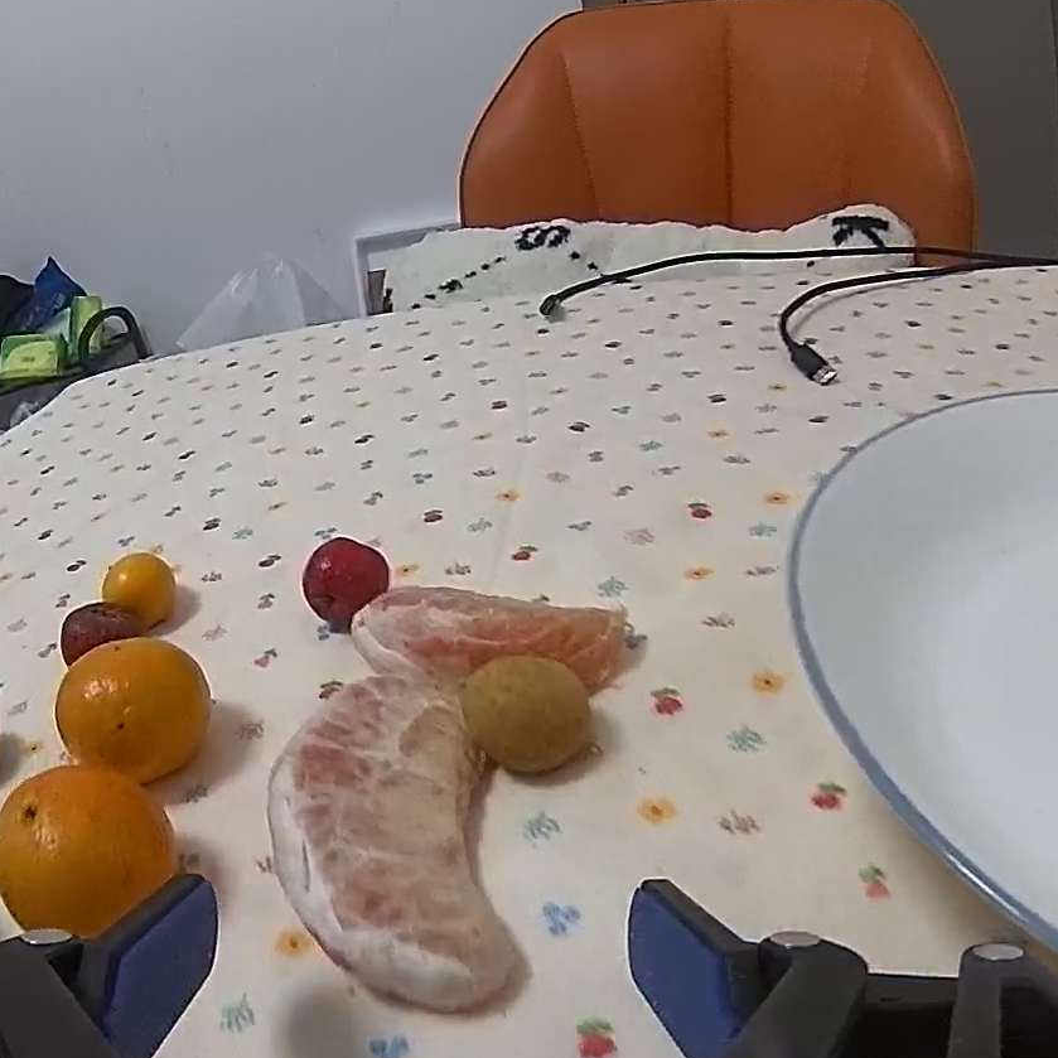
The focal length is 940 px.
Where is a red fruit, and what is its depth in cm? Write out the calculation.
Position in the image: (346, 579)
Edge pixels: (312, 609), (373, 547)
Size in pixels = √((373 - 312)² + (609 - 547)²) = 87 px
Real size ≈ 2.5 cm
Depth = focal length · real size / size in pixels = 940 · 2.5 / 87 = 27.0 cm
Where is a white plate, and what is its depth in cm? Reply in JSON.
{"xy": [1024, 589], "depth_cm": 20.6}
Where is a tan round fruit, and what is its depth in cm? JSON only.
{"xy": [529, 715], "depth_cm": 20.0}
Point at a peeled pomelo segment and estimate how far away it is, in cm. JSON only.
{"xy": [382, 845], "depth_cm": 18.5}
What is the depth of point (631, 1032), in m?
0.156
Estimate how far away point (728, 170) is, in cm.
74.8
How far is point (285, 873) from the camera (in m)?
0.184
